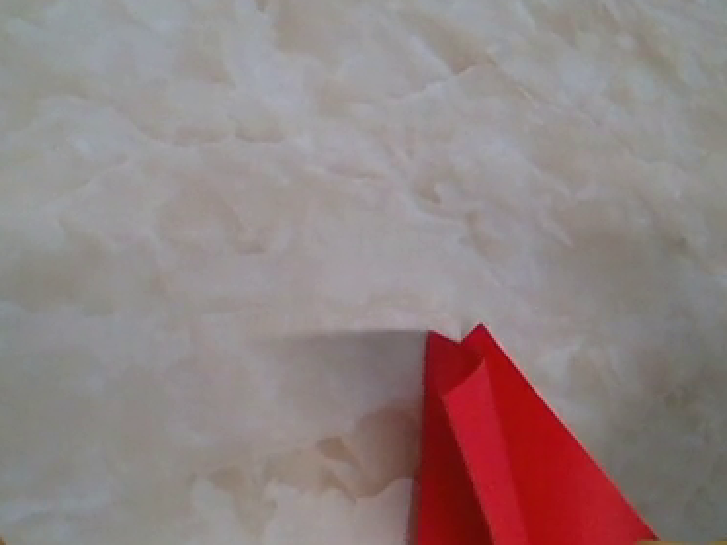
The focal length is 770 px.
- Say the depth of the spot at pixel x=114, y=6. I need it in cm. Tell me briefly.
- The range from the camera to the spot at pixel x=114, y=6 is 26.5 cm.
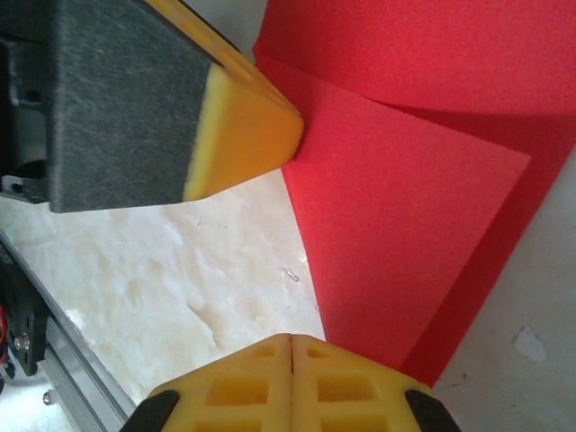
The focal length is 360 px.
- Say the depth of the spot at pixel x=329, y=332. I need it in cm. Tell me briefly.
- The range from the camera to the spot at pixel x=329, y=332 is 11.2 cm.
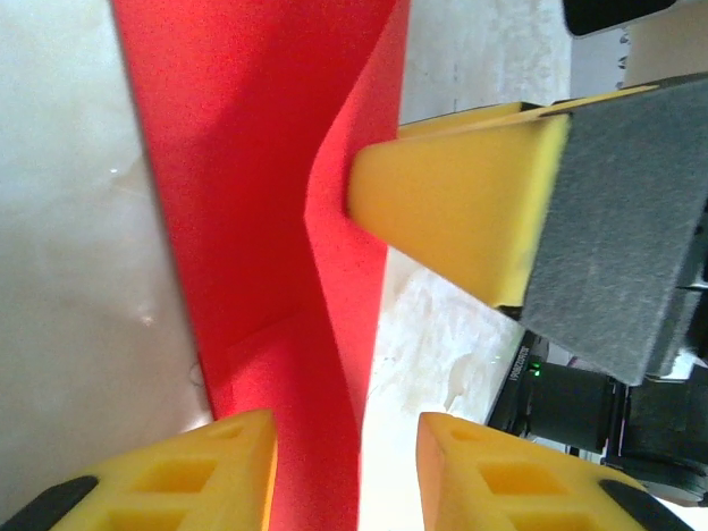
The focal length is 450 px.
- Say the depth of the spot at pixel x=94, y=200. I need it in cm. Tell me briefly.
- The range from the camera to the spot at pixel x=94, y=200 is 7.5 cm.
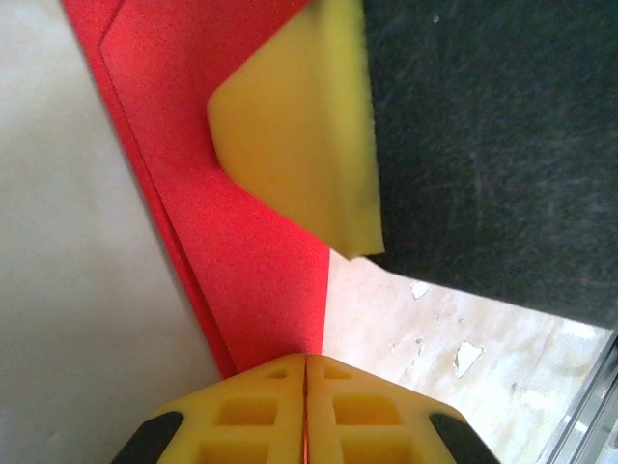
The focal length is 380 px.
- Say the depth of the spot at pixel x=212, y=346. I need it in cm. Tell me briefly.
- The range from the camera to the spot at pixel x=212, y=346 is 8.1 cm.
